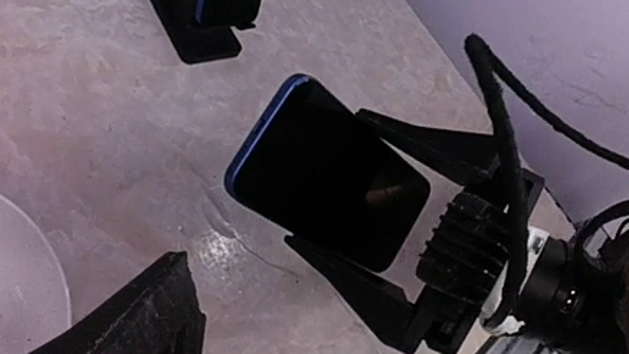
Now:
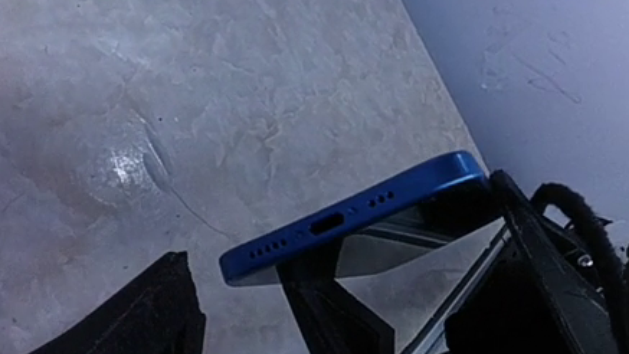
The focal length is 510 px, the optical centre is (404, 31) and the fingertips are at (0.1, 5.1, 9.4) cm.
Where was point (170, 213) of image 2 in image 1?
[229, 253]
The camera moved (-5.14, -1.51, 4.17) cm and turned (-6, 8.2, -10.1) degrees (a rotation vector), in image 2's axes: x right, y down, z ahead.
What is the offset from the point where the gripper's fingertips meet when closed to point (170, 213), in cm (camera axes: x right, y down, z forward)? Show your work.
Same point in image 1: (229, 253)
Lens distortion: significant, but it mostly cancels in the depth
Corrected for the turn = (229, 253) rotated by (6, -8.2, 10.1) degrees = (118, 164)
Shift in x = 118 - 170 = -52 px
Pixels from centre = 118 - 404 = -286 px
Depth = (focal length · move right - pixels from centre · move ahead) / shift = (510 · (-5.14) - (-286) · 4.17) / (-52) = (-2621.4 - (-1192.62)) / (-52) = -1428.78 / (-52) = 27.5 cm
Right of the camera ≈ -14.3 cm
Down from the camera ≈ 11.1 cm
From the fingertips = (right, down, depth) - fingertips = (-14.3, 11.1, 27.5) - (0.1, 5.1, 9.4) = (-14.4, 6.0, 18.1) cm
Between the fingers? no
